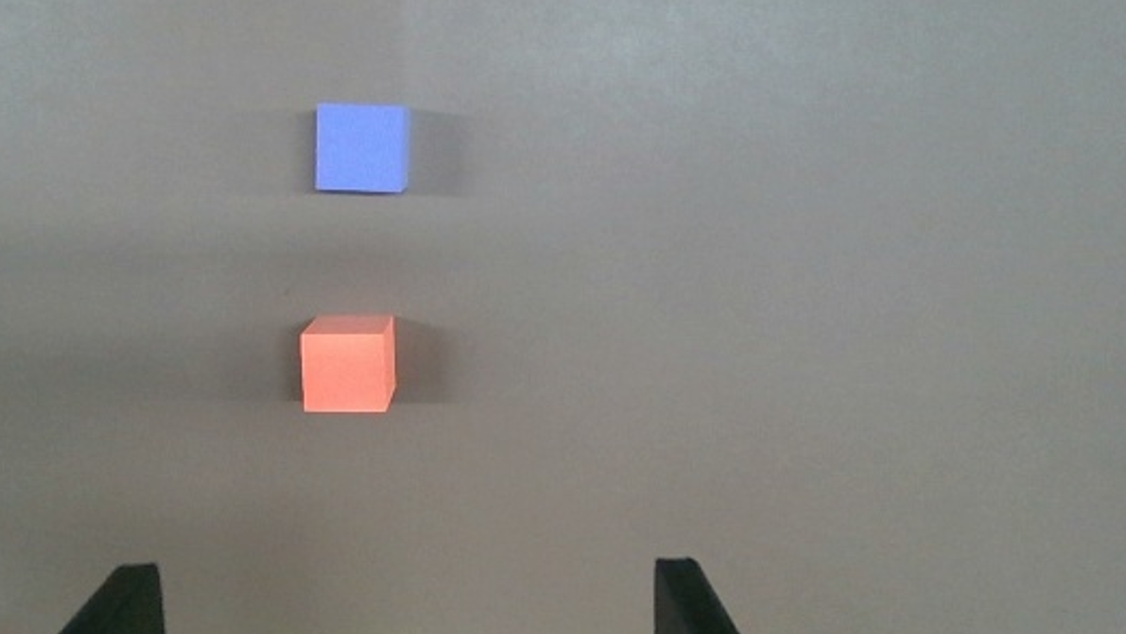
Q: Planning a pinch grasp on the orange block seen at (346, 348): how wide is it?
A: 7 centimeters
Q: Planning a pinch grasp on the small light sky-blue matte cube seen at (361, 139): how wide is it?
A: 6 centimeters
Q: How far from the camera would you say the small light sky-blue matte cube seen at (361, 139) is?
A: 58 centimeters
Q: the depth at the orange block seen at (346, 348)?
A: 61 centimeters
